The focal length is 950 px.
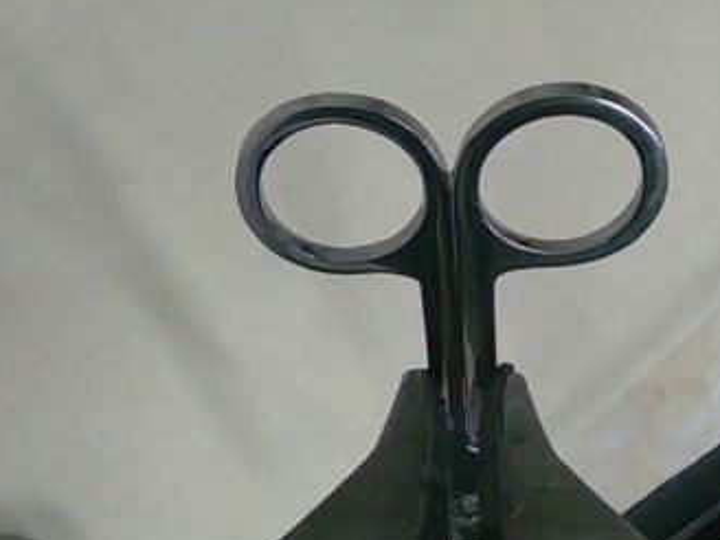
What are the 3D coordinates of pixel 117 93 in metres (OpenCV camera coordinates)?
(-0.059, -0.043, 0.241)

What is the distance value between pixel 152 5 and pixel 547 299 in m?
0.137

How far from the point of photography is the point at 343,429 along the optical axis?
28.2 centimetres

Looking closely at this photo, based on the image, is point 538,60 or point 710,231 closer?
point 538,60

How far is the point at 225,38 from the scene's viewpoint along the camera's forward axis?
241 mm

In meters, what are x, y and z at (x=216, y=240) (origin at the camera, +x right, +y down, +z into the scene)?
(-0.037, -0.008, 0.257)

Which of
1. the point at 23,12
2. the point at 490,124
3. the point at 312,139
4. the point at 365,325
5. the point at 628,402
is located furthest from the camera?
the point at 628,402

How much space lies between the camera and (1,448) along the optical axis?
0.867 ft

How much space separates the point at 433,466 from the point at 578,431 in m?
0.206

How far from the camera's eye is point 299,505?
28.8 cm

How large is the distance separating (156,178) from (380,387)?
87 millimetres

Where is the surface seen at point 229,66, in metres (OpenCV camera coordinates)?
(-0.032, -0.051, 0.244)

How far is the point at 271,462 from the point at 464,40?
132 mm

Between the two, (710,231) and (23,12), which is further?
(710,231)

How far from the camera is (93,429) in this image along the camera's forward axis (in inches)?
10.53

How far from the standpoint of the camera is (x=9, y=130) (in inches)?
9.42

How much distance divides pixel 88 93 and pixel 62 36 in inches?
0.57

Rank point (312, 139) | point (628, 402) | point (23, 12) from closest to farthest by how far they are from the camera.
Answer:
point (23, 12)
point (312, 139)
point (628, 402)

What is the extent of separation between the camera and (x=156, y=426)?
27.1cm

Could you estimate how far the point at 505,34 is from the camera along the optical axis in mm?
254

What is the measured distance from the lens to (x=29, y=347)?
0.257 metres

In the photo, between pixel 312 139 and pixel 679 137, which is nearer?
pixel 312 139

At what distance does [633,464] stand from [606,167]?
10.5 centimetres
